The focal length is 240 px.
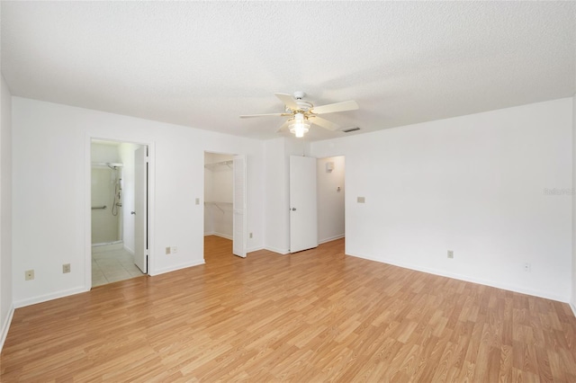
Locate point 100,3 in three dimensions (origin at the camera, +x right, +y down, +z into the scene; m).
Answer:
(-1.06, -1.06, 1.37)

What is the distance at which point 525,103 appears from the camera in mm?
3047

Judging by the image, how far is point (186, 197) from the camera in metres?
4.20

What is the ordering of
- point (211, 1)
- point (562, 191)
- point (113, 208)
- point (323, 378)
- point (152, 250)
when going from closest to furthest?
point (211, 1), point (323, 378), point (562, 191), point (152, 250), point (113, 208)

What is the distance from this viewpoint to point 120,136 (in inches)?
137

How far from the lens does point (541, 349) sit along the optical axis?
6.79ft

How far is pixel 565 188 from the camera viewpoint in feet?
9.53

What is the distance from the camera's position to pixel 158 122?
386cm

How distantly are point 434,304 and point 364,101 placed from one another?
253 centimetres

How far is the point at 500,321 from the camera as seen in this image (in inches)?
98.0

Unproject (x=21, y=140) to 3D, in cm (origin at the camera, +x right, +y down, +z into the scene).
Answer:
(-307, -59, 281)

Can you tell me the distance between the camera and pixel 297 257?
476cm

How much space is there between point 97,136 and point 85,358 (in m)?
2.68

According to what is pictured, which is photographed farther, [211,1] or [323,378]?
[323,378]

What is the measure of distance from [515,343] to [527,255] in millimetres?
1532

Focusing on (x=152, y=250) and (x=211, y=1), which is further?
(x=152, y=250)

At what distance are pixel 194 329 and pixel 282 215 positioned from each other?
2974mm

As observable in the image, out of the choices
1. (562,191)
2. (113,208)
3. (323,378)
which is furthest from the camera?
(113,208)

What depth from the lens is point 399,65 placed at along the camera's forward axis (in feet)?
6.75

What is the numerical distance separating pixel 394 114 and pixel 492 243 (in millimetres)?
2224

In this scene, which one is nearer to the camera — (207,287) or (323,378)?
(323,378)

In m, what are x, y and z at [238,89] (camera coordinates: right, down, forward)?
(-0.51, -1.06, 2.54)

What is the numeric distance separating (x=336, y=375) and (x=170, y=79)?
2.87m
